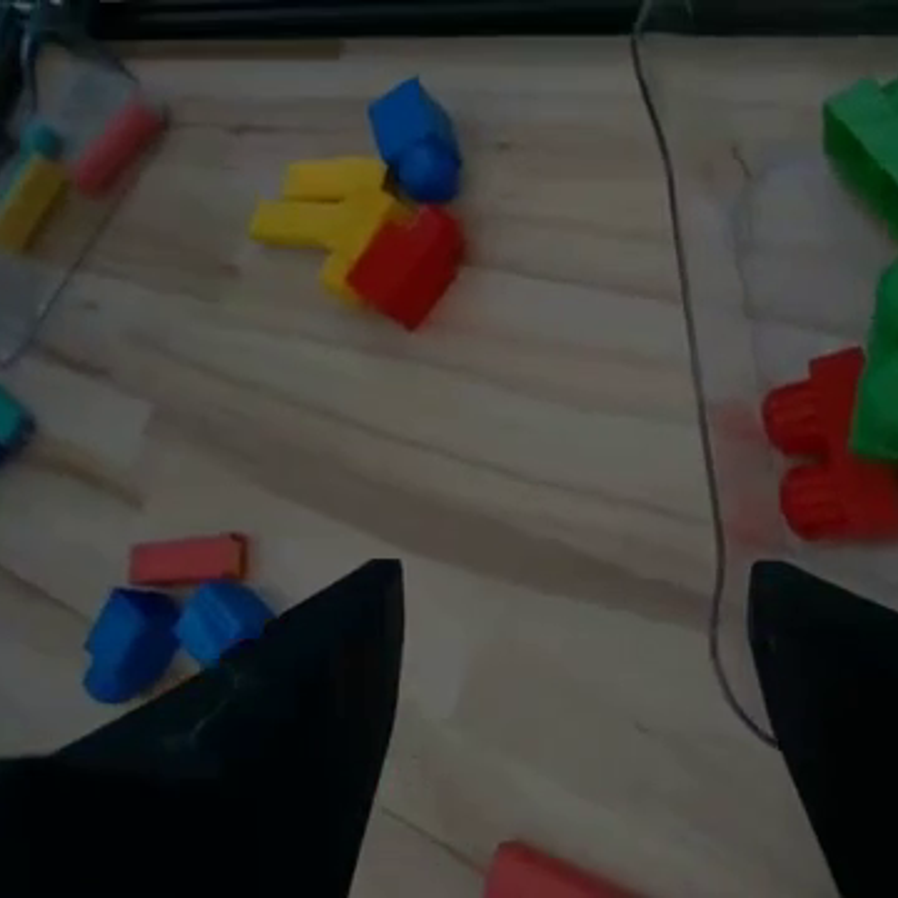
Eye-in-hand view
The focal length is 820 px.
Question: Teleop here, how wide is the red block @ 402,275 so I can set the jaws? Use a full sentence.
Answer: Side to side, the width of the red block @ 402,275 is about 4.4 cm.

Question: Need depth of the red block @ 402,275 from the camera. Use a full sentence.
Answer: From the look of it, the red block @ 402,275 is 39.3 cm from the camera.

